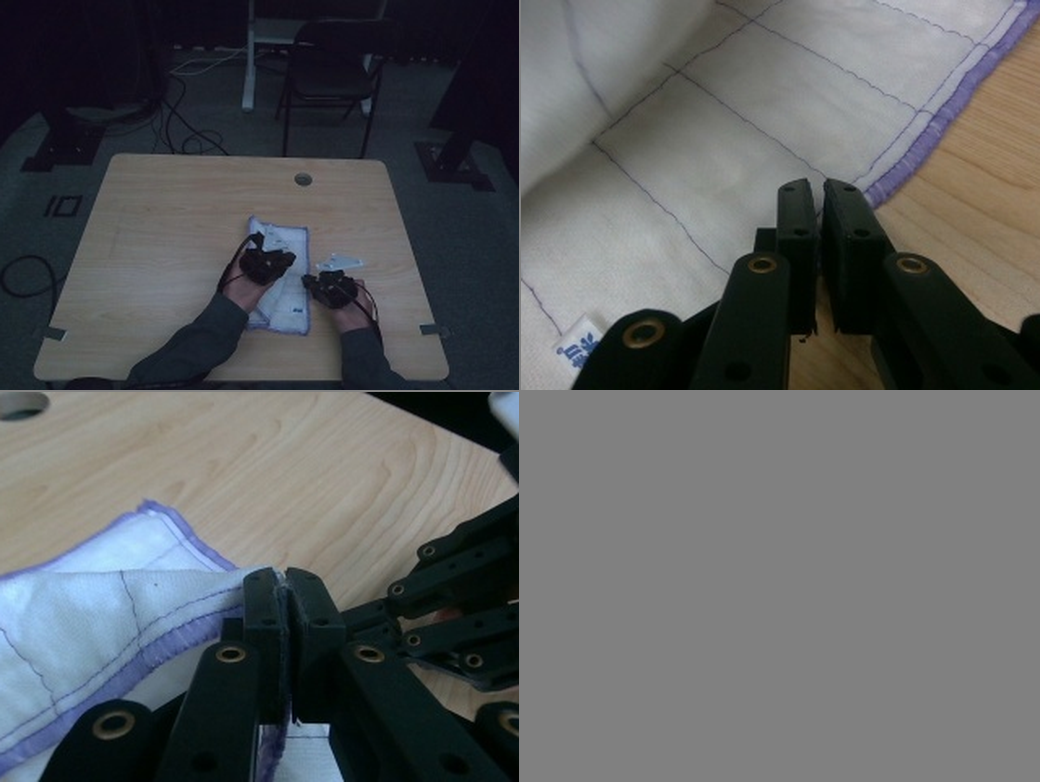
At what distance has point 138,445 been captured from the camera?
270 mm

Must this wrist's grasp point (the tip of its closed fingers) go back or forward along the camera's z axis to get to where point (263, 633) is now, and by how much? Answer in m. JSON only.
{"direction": "back", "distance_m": 0.035}

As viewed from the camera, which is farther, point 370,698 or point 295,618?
point 295,618

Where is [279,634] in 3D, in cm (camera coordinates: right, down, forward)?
(0.4, 1.1, 7.9)

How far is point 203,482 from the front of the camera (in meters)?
0.253

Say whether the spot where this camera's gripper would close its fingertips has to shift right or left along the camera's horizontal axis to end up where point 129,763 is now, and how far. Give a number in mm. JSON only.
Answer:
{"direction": "left", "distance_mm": 24}

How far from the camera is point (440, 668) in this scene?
0.464 ft

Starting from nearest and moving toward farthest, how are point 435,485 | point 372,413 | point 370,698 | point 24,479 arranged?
1. point 370,698
2. point 24,479
3. point 435,485
4. point 372,413

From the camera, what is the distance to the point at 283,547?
22.6 centimetres

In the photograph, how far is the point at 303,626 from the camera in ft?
0.261

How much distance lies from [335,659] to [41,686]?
13.6 centimetres

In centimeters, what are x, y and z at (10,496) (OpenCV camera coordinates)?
(-16.5, -6.0, 22.6)

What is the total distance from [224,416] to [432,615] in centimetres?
23.1

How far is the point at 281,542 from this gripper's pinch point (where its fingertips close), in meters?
0.121

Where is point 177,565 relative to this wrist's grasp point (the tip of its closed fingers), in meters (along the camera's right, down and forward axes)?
(-0.054, -0.021, 0.093)

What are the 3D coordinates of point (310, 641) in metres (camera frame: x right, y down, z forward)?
(0.011, 0.012, 0.078)

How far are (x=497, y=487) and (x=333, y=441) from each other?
5.36 inches

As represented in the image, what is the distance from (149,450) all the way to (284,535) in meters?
0.128

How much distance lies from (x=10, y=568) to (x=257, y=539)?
0.479ft

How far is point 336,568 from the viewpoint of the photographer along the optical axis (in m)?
0.221

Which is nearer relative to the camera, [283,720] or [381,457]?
[283,720]

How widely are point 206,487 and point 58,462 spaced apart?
0.359 ft

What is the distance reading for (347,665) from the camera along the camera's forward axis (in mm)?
69

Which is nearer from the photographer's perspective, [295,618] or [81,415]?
[295,618]

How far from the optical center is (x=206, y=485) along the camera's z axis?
25.2cm

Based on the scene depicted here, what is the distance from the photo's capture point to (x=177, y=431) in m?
0.285

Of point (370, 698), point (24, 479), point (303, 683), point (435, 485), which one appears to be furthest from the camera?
point (435, 485)
